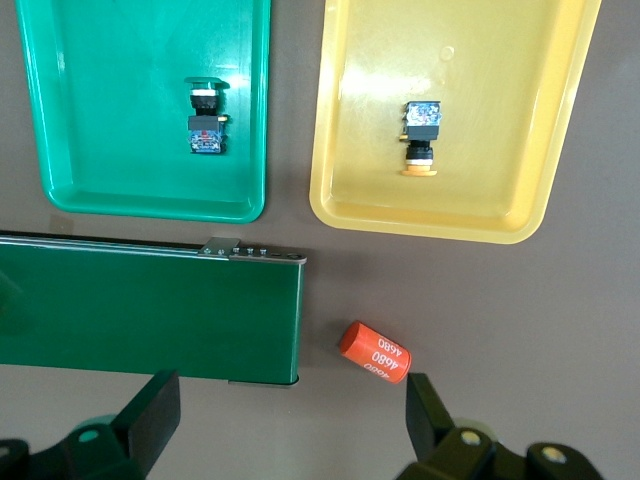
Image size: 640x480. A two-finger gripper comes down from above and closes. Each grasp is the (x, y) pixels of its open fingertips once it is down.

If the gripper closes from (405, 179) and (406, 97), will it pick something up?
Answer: Yes

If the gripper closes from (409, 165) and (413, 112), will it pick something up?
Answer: No

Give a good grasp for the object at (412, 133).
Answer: [[394, 139], [442, 138]]

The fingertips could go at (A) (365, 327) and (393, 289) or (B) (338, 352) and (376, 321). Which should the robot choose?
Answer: B

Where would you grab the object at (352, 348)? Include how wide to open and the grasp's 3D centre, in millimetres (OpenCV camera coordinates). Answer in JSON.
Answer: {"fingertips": [[376, 378], [385, 318]], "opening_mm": 90, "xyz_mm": [76, 140, 502]}

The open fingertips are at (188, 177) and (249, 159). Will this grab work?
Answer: No

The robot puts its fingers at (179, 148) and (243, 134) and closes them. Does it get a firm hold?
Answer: Yes

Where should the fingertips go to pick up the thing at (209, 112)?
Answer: [[178, 124], [245, 116]]

